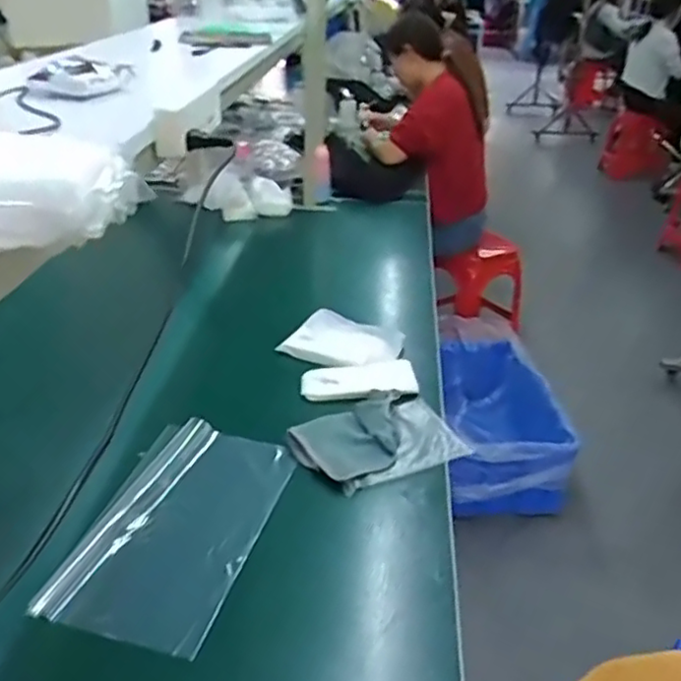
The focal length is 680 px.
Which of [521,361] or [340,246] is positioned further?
[521,361]

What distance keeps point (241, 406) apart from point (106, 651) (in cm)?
73.0

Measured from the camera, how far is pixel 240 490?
3.041 ft

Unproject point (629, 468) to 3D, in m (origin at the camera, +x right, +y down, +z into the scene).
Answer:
(0.925, 0.411, 2.182)

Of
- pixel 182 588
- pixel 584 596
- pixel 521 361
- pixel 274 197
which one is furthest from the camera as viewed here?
pixel 521 361

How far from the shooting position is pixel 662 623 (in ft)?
6.673

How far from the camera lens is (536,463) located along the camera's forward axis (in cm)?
185.3

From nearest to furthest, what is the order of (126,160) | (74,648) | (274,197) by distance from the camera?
(126,160), (74,648), (274,197)

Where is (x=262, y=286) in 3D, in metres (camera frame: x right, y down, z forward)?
(-0.224, -0.153, 1.949)

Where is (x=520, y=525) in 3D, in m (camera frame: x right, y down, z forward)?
(0.523, 0.537, 1.985)

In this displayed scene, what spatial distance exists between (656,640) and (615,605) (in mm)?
162

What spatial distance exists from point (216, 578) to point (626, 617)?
1.667 meters

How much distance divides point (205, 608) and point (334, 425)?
351 millimetres

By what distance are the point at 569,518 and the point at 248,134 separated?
5.411 ft

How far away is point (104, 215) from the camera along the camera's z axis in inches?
16.55

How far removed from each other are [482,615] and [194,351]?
1157 mm

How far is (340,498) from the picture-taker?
2.974ft

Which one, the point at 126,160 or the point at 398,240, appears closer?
the point at 126,160

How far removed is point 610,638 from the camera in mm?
1984

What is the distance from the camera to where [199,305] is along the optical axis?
1917 millimetres

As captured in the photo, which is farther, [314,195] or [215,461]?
[314,195]

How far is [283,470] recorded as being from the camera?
0.972 metres

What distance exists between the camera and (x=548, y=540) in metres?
2.010
